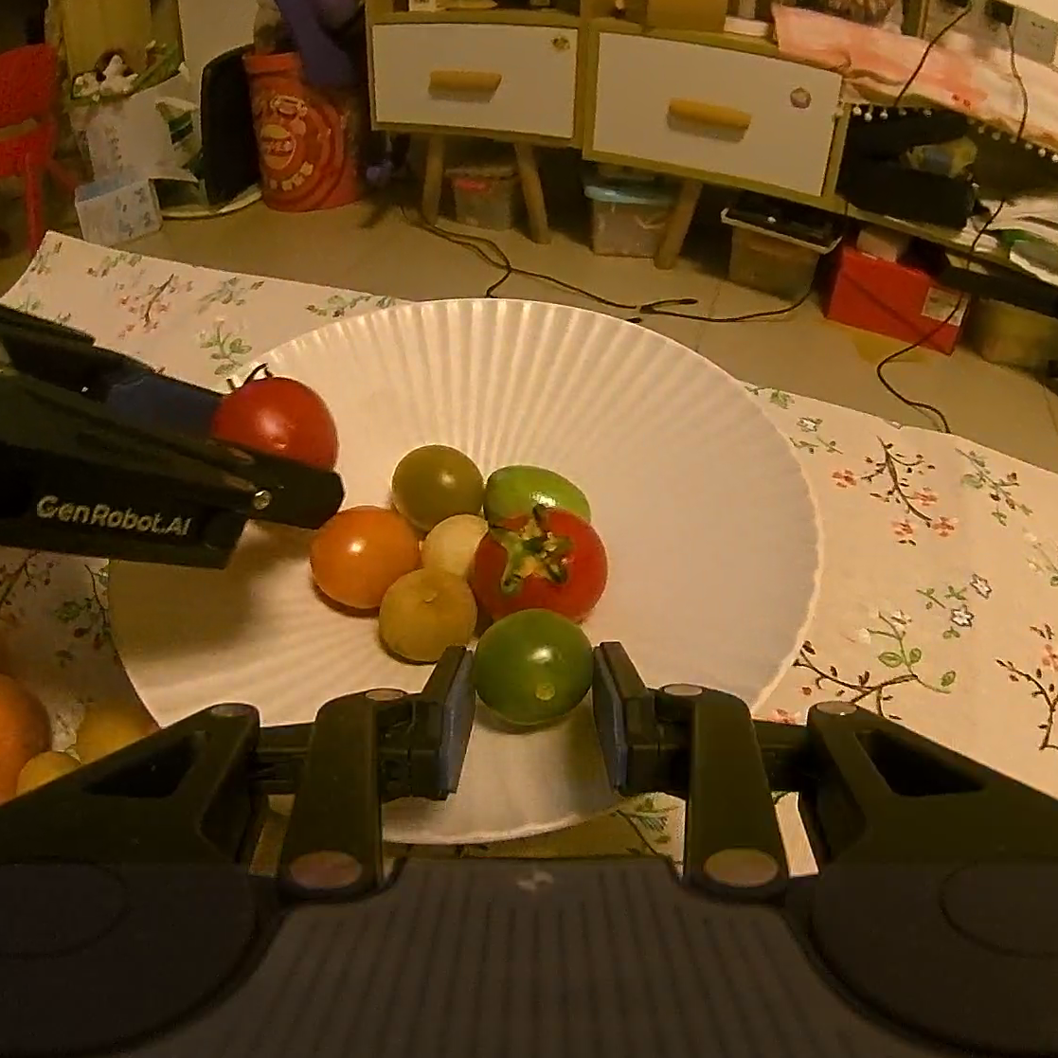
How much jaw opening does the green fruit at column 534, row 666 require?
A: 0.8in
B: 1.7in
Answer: A
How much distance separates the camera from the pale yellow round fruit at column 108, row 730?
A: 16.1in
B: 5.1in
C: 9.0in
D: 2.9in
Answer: B
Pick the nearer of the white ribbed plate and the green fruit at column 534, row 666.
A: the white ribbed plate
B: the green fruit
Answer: B
